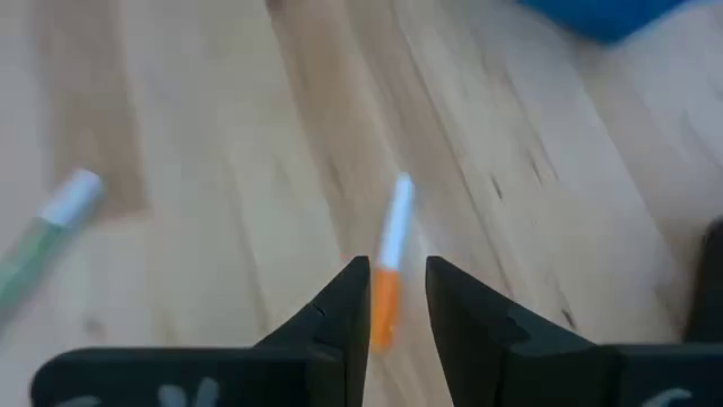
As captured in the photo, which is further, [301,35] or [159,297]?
[301,35]

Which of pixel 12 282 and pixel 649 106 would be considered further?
pixel 649 106

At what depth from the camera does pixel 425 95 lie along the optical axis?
0.705ft

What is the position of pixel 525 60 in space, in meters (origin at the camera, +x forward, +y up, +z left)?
(0.227, 0.090, -0.102)

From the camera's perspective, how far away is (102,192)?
7.29 inches

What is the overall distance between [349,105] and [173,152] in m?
0.099

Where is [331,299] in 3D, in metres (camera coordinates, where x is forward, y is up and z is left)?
(0.077, -0.020, 0.007)

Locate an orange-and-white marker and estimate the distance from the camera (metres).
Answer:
[394,226], 0.184 metres

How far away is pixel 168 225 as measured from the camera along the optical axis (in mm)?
183

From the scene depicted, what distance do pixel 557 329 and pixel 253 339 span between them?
0.144 metres

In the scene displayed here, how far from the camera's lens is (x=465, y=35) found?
229 millimetres

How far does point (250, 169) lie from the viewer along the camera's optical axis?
194 mm

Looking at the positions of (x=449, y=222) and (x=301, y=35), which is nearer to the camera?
(x=449, y=222)

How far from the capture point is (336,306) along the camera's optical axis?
7.3 cm

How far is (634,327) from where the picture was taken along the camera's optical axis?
18.7 cm

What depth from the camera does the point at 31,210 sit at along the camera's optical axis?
18.0 cm

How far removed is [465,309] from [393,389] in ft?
0.386

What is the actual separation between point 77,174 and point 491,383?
0.214 m
